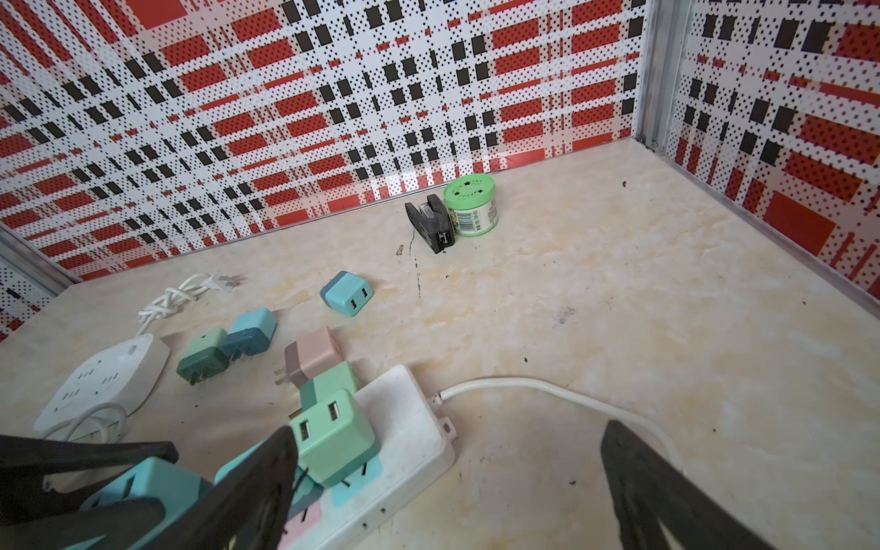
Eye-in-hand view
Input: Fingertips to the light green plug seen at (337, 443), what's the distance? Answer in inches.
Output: Approximately 4.6 inches
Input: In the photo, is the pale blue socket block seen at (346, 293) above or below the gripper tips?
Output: Above
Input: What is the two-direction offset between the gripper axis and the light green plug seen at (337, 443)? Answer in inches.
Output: Left 2.4 inches / down 3.1 inches
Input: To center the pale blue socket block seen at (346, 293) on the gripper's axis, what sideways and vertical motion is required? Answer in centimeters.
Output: Left 10.8 centimeters / down 9.2 centimeters
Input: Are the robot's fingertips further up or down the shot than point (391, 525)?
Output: Up
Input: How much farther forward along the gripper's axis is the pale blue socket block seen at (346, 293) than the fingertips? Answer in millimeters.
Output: Approximately 238 millimeters
